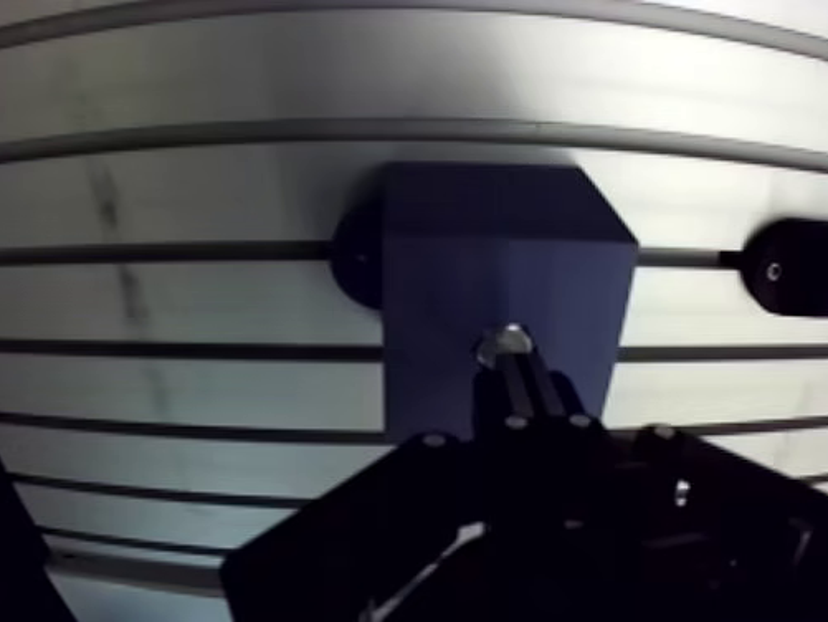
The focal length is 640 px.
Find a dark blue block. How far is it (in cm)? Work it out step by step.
Pixel: (508, 240)
Edge pixels: (384, 302), (627, 297)
Size in the image = sqrt((627 - 384)^2 + (302 - 297)^2) = 243 px
Physical size: about 7.3 cm
Depth = focal length * physical size / size in the image = 640 * 7.3 / 243 = 19.2 cm
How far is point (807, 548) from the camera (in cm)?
9.6
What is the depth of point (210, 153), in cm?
23.1
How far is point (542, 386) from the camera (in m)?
0.156
